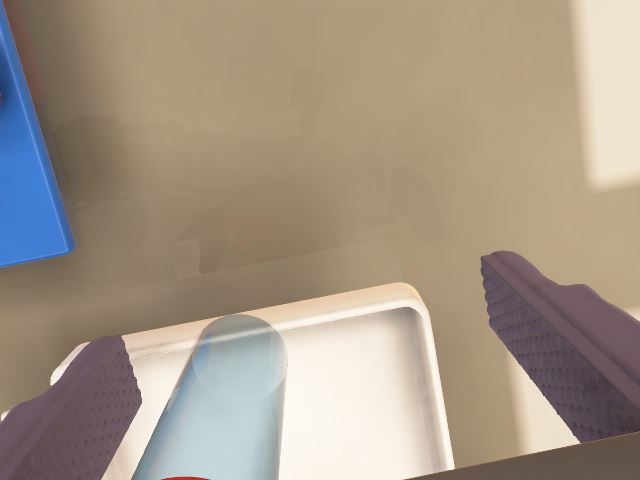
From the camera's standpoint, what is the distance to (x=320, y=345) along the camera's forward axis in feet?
0.716

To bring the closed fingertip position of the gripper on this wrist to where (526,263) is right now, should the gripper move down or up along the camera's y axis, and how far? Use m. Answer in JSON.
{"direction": "up", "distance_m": 0.021}

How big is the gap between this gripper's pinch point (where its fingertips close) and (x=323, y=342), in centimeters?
3.6

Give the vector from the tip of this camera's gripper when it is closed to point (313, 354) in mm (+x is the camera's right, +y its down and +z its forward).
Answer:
(2, 14, 35)

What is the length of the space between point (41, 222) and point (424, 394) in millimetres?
157

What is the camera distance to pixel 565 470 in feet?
0.219

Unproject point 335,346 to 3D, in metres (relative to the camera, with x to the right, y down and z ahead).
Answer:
(0.006, 0.039, 0.218)

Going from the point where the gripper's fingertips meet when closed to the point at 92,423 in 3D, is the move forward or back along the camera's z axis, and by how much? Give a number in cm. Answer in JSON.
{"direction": "back", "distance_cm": 3.2}

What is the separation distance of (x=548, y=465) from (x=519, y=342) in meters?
0.087

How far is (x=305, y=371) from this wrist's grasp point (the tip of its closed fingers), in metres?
0.042

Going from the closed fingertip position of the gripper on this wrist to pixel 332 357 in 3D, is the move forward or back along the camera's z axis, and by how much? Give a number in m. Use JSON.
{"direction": "forward", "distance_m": 0.036}

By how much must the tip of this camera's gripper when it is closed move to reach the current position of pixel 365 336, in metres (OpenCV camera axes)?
(0.021, 0.007, 0.034)

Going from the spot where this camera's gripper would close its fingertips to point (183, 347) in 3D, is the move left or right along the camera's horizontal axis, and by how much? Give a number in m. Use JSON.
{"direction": "left", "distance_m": 0.041}

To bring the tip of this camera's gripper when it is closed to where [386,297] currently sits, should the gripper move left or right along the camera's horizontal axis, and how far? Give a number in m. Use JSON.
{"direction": "right", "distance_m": 0.026}

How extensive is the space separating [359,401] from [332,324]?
0.033m

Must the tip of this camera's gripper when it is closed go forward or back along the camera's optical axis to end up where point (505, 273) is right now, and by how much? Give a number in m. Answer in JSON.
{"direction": "back", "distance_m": 0.024}

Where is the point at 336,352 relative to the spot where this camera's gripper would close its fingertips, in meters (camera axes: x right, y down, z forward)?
(0.010, 0.013, 0.035)

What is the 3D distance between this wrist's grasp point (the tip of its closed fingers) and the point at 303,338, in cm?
3.5

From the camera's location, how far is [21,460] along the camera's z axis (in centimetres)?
12.0

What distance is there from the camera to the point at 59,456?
5.20 inches
